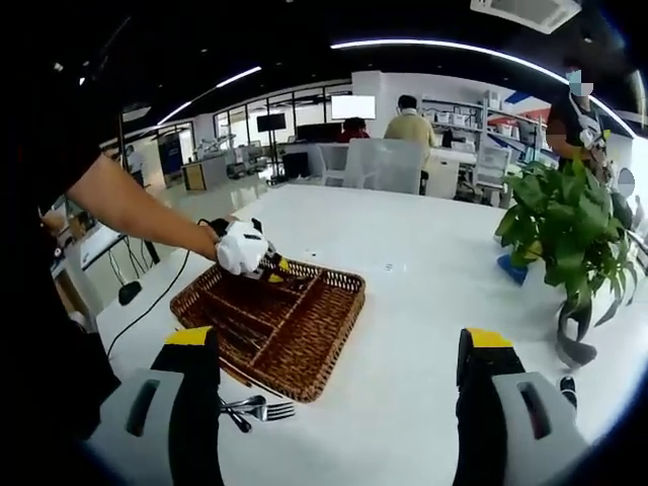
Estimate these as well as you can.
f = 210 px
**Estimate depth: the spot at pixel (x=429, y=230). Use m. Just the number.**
0.68

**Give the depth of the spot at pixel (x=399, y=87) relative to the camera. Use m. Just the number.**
4.18

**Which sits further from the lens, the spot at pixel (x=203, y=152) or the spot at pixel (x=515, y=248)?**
spot at pixel (x=203, y=152)

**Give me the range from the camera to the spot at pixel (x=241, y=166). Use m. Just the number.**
5.30

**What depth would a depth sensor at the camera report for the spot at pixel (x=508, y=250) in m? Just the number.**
0.53

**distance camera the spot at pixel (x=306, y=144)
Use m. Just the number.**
4.46

